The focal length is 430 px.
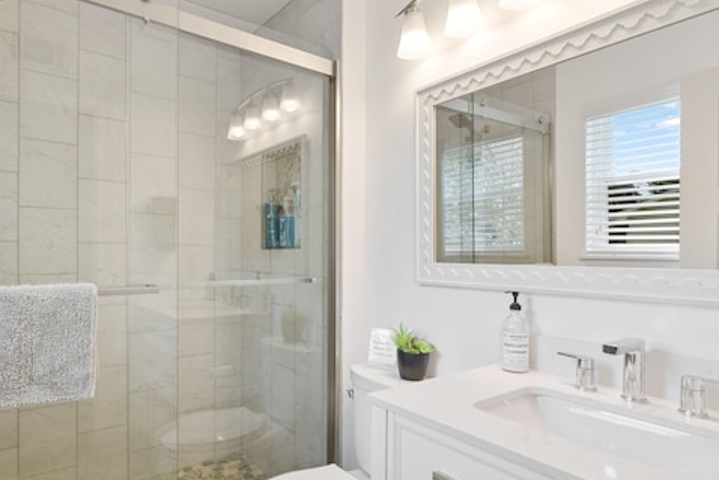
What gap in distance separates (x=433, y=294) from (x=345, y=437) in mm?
803

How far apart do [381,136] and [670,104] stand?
1.02 m

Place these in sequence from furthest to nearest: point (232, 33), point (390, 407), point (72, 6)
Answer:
point (232, 33), point (72, 6), point (390, 407)

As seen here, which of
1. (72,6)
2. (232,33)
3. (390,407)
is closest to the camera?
(390,407)

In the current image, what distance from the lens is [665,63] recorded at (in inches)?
43.2

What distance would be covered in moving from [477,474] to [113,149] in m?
1.41

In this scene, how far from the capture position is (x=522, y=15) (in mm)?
1363

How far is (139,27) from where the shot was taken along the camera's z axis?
1.41 metres

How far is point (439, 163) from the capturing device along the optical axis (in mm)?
1616

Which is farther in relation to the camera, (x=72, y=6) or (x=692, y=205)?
(x=72, y=6)

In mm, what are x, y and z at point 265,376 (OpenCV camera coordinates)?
(-413, 597, 1807)

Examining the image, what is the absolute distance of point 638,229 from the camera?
112cm

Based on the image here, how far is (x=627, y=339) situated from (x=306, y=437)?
4.44 ft

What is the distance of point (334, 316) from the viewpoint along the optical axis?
1.90 meters

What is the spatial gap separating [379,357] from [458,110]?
961mm

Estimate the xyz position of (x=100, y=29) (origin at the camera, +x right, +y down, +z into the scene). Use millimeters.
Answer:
(-852, -688, 1347)

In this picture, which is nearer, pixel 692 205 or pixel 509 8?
pixel 692 205

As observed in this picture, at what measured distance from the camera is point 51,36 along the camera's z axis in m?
1.29

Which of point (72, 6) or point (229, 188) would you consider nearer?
point (72, 6)

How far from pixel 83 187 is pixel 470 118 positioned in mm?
1329

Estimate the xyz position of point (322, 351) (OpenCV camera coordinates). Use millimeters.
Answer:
(-173, 506, 1910)

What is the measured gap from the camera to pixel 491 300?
142 cm

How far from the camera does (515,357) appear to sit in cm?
126
